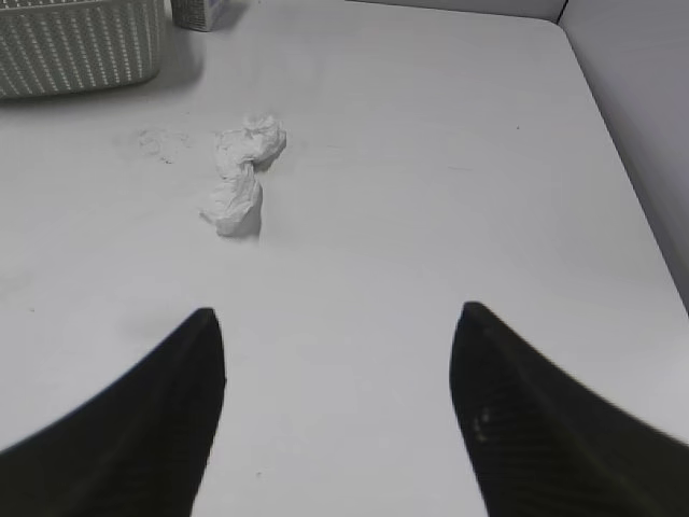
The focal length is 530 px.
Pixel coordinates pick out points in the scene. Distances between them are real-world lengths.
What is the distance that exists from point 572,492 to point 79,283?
365 mm

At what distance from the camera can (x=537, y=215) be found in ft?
1.45

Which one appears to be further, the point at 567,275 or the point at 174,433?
the point at 567,275

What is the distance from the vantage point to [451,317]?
0.37 m

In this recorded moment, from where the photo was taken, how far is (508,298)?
0.39 meters

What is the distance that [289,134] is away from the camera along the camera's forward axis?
48.6 cm

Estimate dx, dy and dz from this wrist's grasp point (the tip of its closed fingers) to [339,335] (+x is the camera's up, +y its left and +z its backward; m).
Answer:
(-0.039, 0.004, -0.233)

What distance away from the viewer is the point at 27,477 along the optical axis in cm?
6.2

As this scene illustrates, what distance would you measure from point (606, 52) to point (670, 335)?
1.120ft

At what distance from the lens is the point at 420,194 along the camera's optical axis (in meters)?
0.45

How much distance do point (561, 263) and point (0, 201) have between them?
17.03 inches

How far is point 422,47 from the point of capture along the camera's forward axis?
600 millimetres

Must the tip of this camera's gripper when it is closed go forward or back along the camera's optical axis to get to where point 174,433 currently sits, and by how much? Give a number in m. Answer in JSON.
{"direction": "back", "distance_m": 0.033}

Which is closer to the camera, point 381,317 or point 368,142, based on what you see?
point 381,317

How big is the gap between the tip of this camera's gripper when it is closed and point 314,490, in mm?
204

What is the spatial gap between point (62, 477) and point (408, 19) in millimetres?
654

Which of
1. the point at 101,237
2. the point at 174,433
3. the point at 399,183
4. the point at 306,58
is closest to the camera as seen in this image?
the point at 174,433

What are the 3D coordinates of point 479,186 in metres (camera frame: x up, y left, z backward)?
(0.045, -0.115, -0.459)

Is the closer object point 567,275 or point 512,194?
point 567,275

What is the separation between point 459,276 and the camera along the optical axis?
39.4 cm

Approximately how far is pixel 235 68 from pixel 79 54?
14.6 centimetres

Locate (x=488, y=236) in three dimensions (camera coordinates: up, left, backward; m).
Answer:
(0.002, -0.113, -0.423)

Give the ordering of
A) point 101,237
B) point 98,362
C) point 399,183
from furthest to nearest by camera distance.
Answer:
1. point 399,183
2. point 101,237
3. point 98,362

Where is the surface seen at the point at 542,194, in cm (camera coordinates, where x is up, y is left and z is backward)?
(3.9, -16.9, -45.9)

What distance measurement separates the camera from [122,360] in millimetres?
331

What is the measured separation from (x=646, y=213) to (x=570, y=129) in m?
0.11

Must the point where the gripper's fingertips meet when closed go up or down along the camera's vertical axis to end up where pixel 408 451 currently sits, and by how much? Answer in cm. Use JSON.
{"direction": "down", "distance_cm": 9.8}
